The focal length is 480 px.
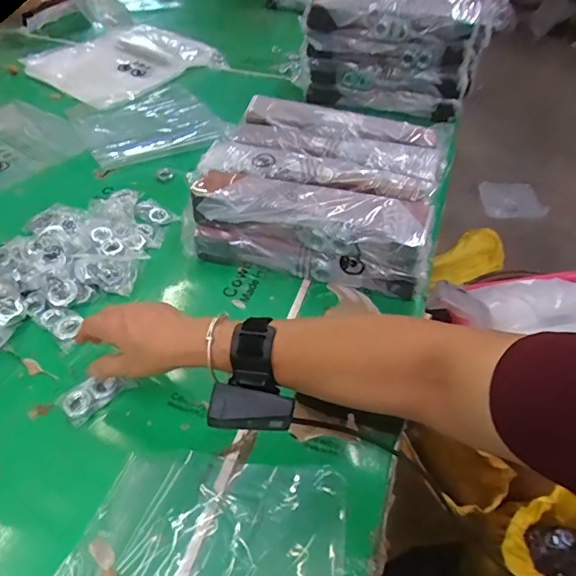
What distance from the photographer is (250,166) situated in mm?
647

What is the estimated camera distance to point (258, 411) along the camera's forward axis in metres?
0.39

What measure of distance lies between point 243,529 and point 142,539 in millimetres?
87

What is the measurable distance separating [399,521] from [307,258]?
20.52 inches

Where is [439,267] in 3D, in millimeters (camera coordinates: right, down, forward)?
(346, -47, 1095)

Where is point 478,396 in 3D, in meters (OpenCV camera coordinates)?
(0.129, 0.073, 0.324)

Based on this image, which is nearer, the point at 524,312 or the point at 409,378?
the point at 409,378

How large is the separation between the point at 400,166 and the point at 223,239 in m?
0.27

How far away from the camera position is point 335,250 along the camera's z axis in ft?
1.96

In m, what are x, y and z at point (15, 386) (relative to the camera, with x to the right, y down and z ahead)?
(-0.289, 0.104, 0.506)

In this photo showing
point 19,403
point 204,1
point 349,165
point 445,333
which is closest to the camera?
point 445,333

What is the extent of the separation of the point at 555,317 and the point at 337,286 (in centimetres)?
37.1

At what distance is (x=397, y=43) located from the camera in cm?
85.5

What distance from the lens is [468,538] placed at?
767mm

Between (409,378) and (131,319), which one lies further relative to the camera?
(131,319)

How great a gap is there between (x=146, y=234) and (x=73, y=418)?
28.0 centimetres

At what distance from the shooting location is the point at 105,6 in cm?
114.6

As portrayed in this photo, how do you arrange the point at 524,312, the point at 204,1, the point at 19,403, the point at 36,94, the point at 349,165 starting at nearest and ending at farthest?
the point at 19,403 < the point at 349,165 < the point at 524,312 < the point at 36,94 < the point at 204,1

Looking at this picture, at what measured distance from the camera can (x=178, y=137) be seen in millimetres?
867

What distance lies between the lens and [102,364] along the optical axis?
465 mm

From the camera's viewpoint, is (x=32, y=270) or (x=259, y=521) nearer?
(x=259, y=521)

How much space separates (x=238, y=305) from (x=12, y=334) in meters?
0.26

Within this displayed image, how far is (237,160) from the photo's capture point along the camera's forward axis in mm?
655
